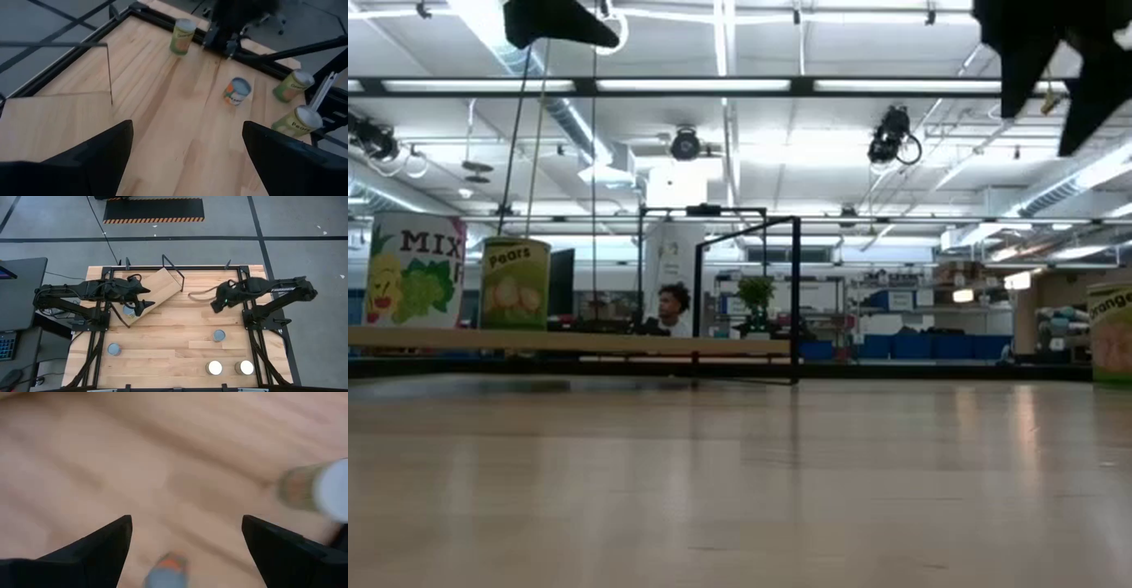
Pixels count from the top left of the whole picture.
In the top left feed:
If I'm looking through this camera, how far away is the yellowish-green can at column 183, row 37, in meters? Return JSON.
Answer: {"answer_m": 0.560}
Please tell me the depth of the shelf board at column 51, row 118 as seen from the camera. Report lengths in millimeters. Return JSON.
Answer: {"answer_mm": 347}
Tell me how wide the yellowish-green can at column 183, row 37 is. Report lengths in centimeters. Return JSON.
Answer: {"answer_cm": 6.4}
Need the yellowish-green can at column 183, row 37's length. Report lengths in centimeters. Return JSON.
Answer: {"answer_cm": 11.4}
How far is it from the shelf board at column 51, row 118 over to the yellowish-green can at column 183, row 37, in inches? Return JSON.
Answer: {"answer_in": 16.4}
